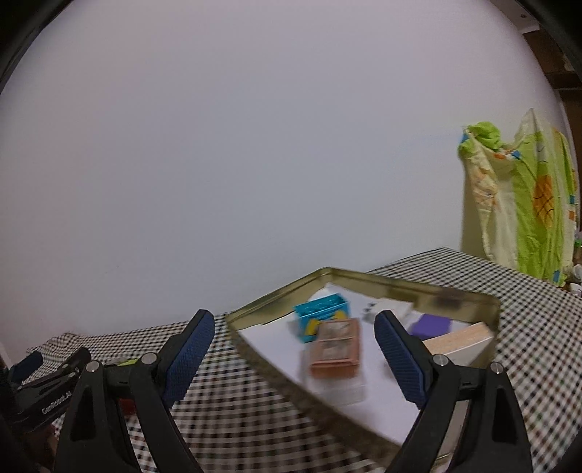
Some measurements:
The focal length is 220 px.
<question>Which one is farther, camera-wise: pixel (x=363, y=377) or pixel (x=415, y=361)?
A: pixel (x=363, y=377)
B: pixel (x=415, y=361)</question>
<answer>A</answer>
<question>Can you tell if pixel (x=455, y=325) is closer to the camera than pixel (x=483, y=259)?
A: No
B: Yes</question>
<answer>B</answer>
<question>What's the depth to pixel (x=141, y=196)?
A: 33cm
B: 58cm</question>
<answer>A</answer>
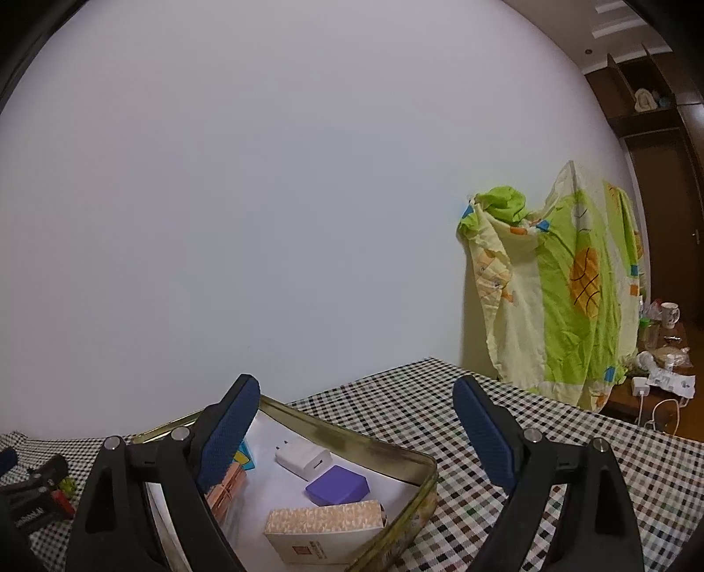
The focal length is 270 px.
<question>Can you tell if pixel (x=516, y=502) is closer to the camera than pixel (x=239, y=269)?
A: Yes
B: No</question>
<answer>A</answer>
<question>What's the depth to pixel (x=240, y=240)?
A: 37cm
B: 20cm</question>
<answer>A</answer>
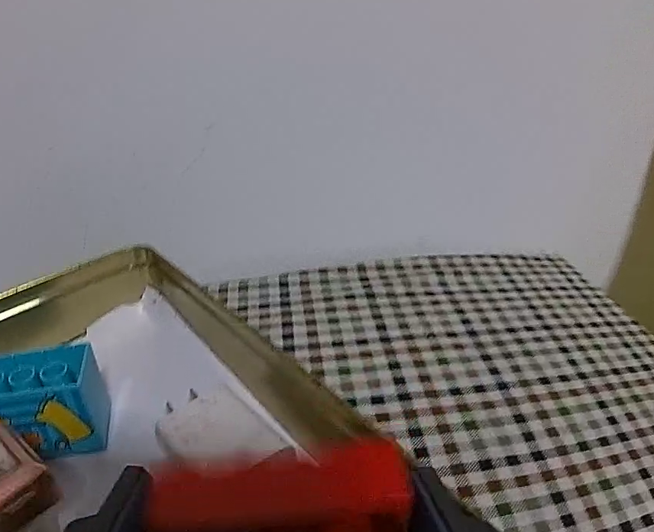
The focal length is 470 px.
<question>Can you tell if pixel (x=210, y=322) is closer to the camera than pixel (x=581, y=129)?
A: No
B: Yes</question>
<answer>B</answer>
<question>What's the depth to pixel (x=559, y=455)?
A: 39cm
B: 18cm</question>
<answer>B</answer>
